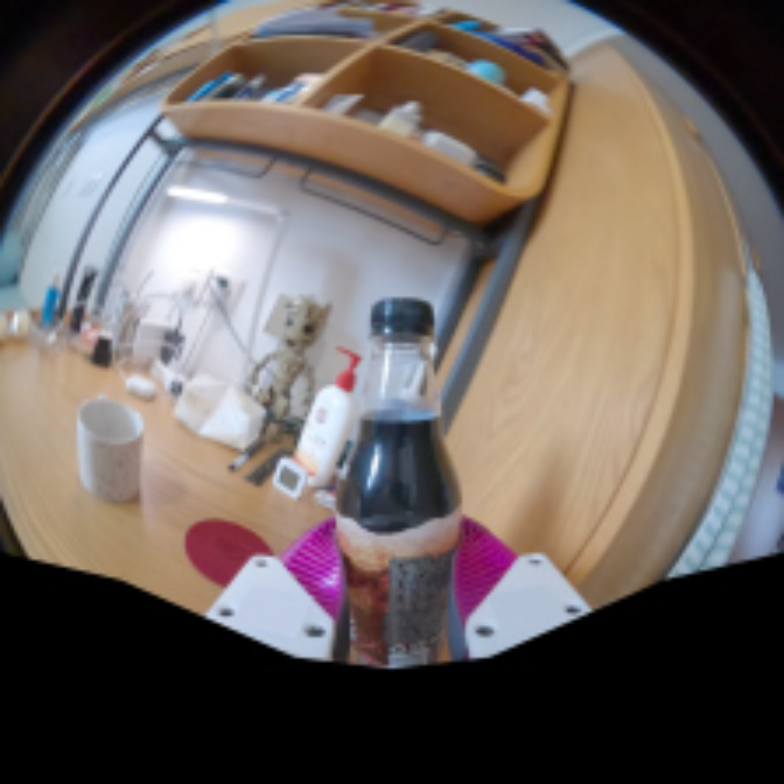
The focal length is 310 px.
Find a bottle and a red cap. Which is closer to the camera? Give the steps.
Bottle: at (397, 516), depth: about 9.6 cm
Red cap: at (348, 379), depth: about 42.2 cm
Comparison: 9.6 < 42.2
Answer: bottle
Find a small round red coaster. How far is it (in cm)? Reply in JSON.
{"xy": [218, 551], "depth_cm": 21.3}
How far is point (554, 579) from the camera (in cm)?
7.4
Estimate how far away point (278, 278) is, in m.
0.59
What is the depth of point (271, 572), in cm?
8.3
